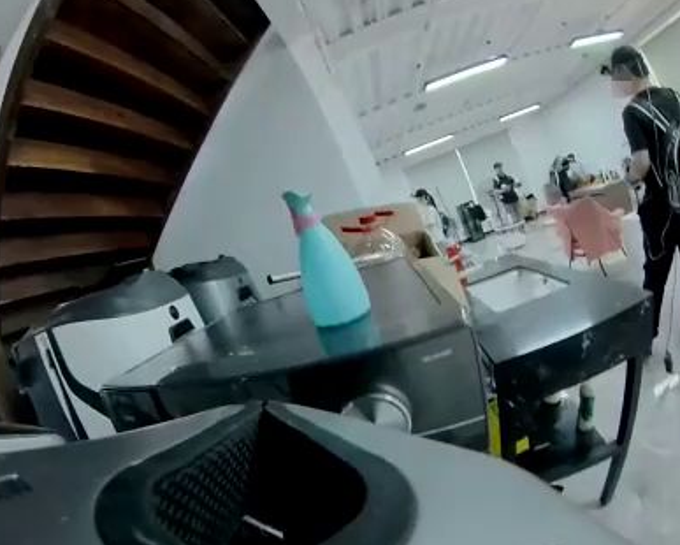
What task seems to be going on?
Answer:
It's unclear, but people seem to be working at different spots around a large room.
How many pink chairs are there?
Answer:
One pink chair
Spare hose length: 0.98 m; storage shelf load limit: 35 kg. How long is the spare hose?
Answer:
0.98 m
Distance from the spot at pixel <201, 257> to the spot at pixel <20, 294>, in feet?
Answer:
Between the spot at pixel <20, 294> and the spot at pixel <201, 257>, the distance is 4.1 ft.
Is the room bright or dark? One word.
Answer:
Bright
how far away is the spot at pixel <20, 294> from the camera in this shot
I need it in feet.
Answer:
The distance between the lens and the spot at pixel <20, 294> is 2.7 ft.
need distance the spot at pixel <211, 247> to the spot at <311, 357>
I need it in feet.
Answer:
The vector from the spot at pixel <211, 247> to the spot at <311, 357> has a length of 5.8 ft.
